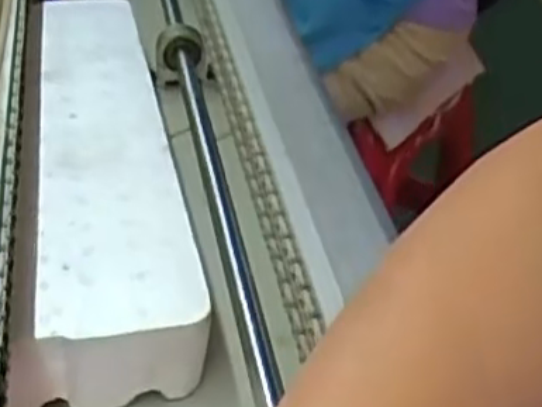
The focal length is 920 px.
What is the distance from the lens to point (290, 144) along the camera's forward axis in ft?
1.665

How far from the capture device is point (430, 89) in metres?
1.128

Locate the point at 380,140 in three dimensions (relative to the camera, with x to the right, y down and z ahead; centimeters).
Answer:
(13.8, -8.0, 117.1)

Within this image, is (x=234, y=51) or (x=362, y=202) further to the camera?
(x=234, y=51)

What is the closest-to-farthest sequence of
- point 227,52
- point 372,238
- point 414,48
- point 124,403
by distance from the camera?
point 372,238
point 124,403
point 227,52
point 414,48

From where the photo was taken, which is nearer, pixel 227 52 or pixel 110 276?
pixel 110 276

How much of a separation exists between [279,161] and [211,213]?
0.157 m

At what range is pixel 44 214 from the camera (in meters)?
0.536

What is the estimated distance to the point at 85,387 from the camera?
1.556ft

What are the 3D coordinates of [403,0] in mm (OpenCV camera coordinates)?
(144, -221, 1011)

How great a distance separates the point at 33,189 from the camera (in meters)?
0.556

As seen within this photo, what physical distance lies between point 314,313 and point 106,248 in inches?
6.20

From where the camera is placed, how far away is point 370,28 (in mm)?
1012

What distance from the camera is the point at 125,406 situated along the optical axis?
19.26 inches

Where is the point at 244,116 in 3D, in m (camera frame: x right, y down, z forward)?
(-0.016, -0.053, 0.557)

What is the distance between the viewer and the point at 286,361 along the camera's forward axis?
1.744 feet

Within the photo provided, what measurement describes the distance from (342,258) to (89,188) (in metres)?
0.207

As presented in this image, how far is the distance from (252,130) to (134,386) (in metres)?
0.160

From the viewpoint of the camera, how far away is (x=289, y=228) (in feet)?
1.499

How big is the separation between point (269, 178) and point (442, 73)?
2.204ft

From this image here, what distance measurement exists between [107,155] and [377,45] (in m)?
0.497

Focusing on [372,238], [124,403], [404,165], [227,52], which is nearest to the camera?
[372,238]

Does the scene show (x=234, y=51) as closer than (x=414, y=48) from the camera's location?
Yes
